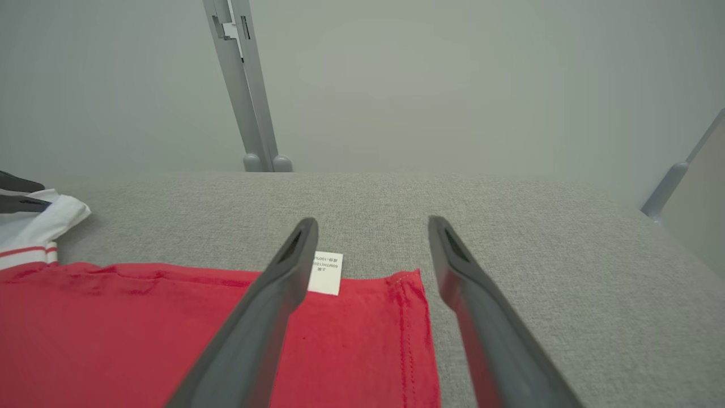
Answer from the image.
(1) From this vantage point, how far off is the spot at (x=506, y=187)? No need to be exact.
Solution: 316 mm
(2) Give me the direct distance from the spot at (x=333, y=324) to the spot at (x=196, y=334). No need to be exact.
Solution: 80 mm
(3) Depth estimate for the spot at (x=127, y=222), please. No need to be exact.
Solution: 246 mm
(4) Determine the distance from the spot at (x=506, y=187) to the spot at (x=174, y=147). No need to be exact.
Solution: 678 mm
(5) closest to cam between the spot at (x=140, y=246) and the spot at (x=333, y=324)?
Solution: the spot at (x=333, y=324)
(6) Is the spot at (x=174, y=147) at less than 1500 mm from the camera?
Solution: yes
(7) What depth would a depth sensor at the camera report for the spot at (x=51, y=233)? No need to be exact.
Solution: 213 mm
